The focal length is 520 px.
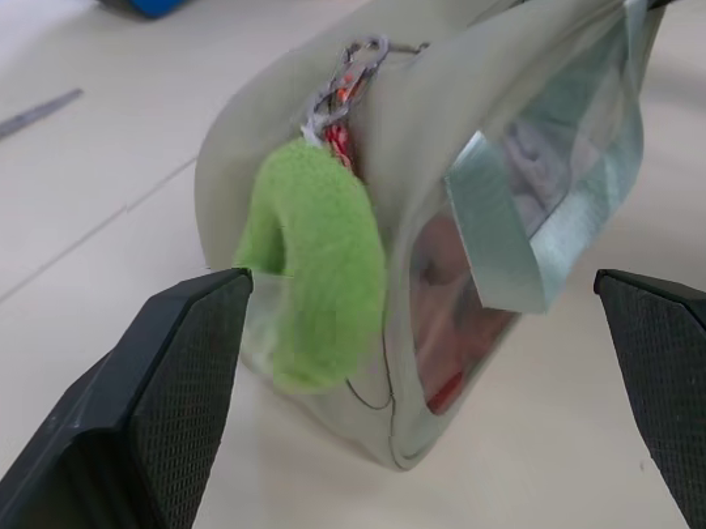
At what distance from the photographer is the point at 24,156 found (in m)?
0.37

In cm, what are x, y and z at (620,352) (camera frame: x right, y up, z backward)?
(5.0, -1.6, -9.4)

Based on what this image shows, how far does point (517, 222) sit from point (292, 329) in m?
0.08

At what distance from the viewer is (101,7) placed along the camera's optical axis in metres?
0.53

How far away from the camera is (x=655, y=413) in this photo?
8.1cm

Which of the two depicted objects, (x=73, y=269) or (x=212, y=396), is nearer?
(x=212, y=396)

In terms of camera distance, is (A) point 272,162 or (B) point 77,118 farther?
(B) point 77,118

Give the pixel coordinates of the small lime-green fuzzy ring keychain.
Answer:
(317, 267)

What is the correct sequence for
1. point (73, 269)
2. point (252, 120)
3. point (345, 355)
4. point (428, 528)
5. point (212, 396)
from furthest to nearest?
point (73, 269) > point (428, 528) > point (252, 120) > point (345, 355) > point (212, 396)

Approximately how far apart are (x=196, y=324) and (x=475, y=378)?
0.18 meters

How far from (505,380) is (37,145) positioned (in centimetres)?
35.9

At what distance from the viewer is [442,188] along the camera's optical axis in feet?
0.45

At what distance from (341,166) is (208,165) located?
0.174ft

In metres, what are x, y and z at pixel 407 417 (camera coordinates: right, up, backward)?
(0.020, -0.055, -0.185)

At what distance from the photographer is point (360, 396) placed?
17.8 cm

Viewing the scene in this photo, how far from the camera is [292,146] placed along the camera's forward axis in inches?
5.15

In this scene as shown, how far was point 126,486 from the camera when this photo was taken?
2.47 inches

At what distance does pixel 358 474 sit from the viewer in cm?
21.3
